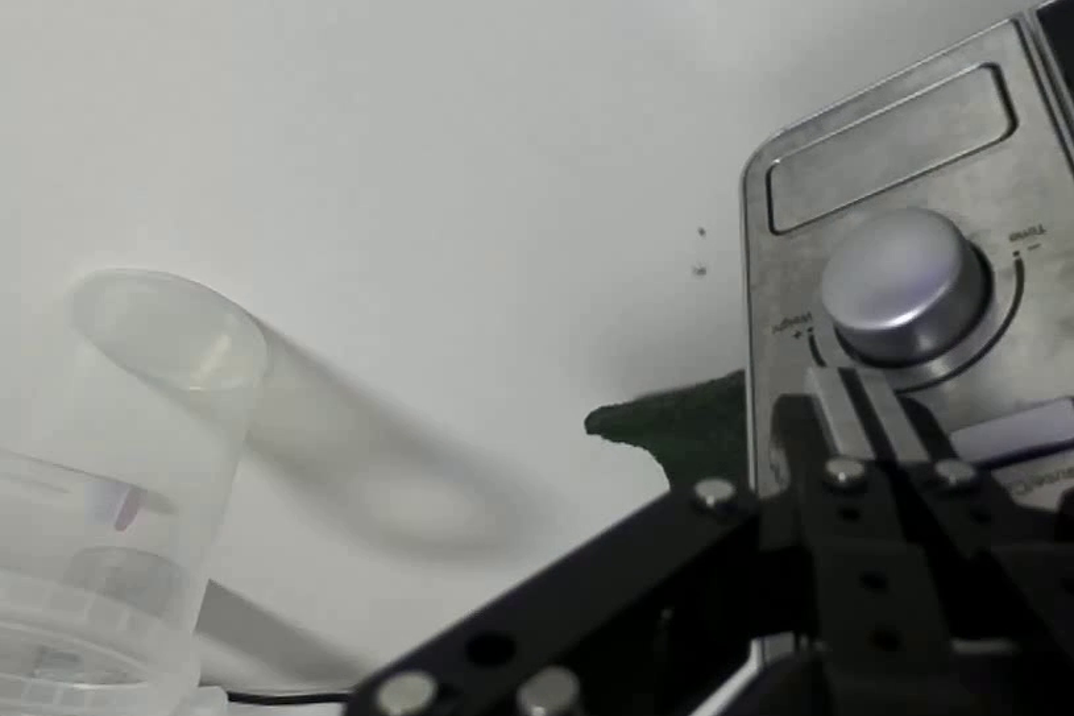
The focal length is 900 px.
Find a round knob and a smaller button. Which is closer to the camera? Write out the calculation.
Round knob: at (902, 288), depth: about 17.5 cm
Smaller button: at (1043, 429), depth: about 15.5 cm
Compare the depths: 15.5 < 17.5
Answer: smaller button
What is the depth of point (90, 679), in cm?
29.9
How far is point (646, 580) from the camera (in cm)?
10.4
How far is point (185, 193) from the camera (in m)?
0.294
